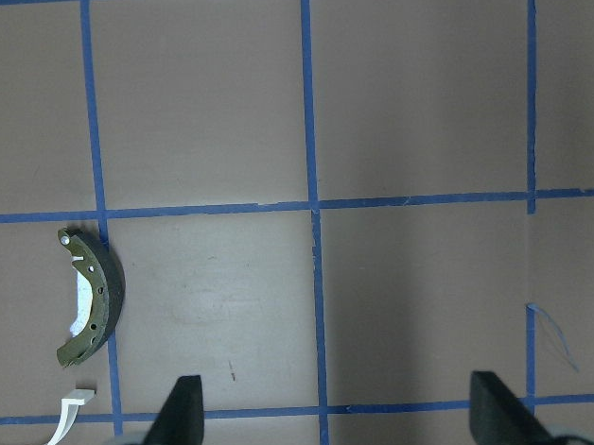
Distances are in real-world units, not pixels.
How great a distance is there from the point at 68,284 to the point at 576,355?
59.1cm

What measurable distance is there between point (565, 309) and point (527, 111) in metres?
0.229

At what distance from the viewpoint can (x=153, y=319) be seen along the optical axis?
506 millimetres

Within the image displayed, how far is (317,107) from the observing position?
485mm

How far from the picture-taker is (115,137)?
490 mm

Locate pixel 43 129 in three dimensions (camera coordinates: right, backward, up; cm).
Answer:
(-28.3, -49.0, 10.3)

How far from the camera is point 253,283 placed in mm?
501

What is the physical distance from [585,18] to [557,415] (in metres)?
0.450

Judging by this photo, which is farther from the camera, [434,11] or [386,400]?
[386,400]

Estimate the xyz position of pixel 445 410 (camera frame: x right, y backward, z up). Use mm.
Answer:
(174, -509, -220)

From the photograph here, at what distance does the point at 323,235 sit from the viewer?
0.496 metres

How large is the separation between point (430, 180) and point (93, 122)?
15.02 inches

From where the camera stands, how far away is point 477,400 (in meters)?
0.139

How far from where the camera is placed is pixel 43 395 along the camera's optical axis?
0.514 metres

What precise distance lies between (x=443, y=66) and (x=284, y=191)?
0.725 feet

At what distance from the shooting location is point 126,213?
49.7 cm

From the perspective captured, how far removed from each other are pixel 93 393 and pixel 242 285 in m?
0.217

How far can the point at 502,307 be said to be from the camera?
50.0 cm

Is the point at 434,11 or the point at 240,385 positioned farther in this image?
the point at 240,385

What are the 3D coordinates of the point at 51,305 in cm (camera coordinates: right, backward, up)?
(-28.3, -50.6, -9.6)
